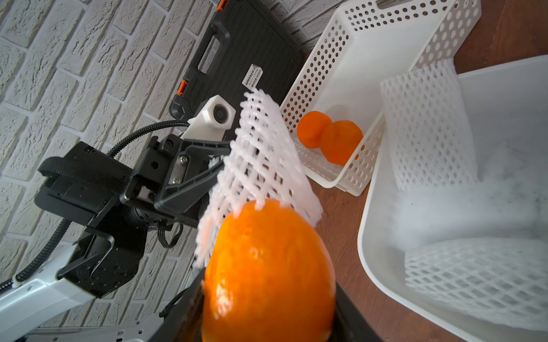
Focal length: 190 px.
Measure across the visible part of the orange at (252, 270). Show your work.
True size ≈ 4.8 cm
Edges: (206, 270), (333, 270)
Apparent size = 333 − 206 = 127 px
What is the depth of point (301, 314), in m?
0.061
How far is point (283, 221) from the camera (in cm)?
7.4
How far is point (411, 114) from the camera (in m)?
0.230
